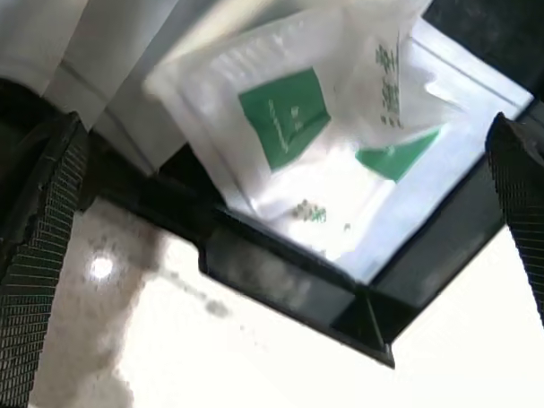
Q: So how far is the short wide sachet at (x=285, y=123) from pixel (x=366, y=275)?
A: About 8.0 centimeters apart.
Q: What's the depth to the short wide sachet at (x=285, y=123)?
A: Maybe 19.9 centimeters.
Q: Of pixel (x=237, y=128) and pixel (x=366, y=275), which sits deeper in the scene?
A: Pixel (x=366, y=275), it's more distant.
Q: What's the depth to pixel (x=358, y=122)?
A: It's 20.4 centimeters away.
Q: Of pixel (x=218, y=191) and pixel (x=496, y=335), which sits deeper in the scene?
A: Pixel (x=496, y=335).
